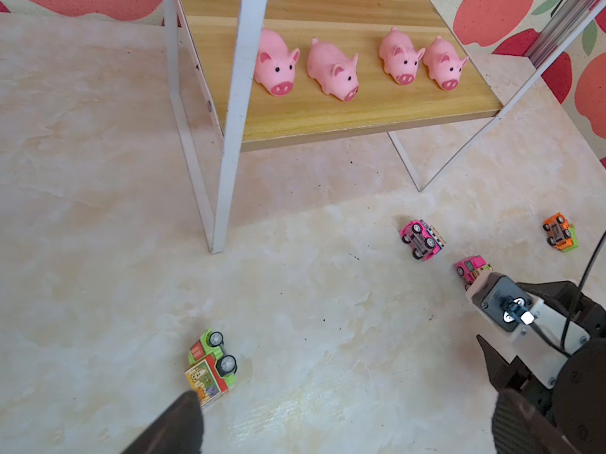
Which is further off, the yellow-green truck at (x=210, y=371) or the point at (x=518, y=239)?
The point at (x=518, y=239), by depth.
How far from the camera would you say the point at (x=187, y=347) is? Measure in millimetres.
338 mm, roughly.
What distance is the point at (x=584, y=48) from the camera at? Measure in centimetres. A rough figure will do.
Maybe 67 cm.
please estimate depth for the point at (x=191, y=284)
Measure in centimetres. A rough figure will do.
About 36 cm from the camera.
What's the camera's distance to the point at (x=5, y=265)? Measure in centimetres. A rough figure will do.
34 cm, roughly.
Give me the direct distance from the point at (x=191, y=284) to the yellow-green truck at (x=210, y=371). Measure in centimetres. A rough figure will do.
Just about 9 cm.
